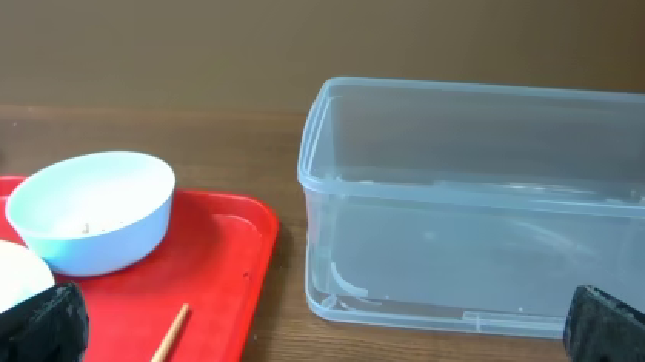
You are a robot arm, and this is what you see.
How far must the jaws travel forward to reach the level of the red tray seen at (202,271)? Measure in cm. -> 21.7 cm
Work out how far left or right the red tray is from the claw. Measure in cm. -> 9.3 cm left
